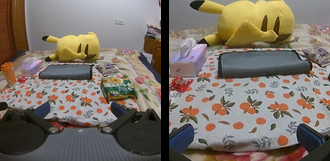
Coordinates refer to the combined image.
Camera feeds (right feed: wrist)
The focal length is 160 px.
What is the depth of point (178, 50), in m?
0.742
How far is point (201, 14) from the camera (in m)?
1.641
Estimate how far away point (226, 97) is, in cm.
39.9
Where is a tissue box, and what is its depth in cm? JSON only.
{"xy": [188, 63], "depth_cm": 45.7}
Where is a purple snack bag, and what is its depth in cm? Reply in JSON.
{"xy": [319, 57], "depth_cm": 56.8}
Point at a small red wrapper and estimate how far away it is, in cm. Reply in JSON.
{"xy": [180, 84], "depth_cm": 42.5}
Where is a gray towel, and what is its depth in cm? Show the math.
Pixel: (263, 64)
Edge pixels: (217, 66), (308, 60)
Apparent span = √((308 − 217)² + (66 − 60)²) = 91 px
Real span ≈ 29.9 cm
Distance = focal length × real span ÷ apparent span = 160 × 29.9 ÷ 91 = 52.6 cm
